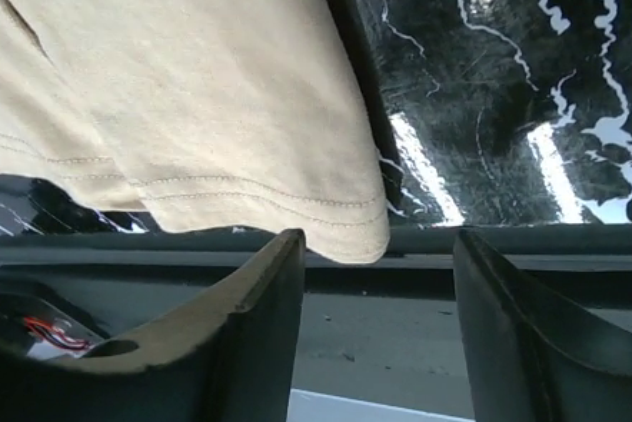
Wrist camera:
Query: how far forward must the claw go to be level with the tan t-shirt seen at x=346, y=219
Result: ~19 millimetres
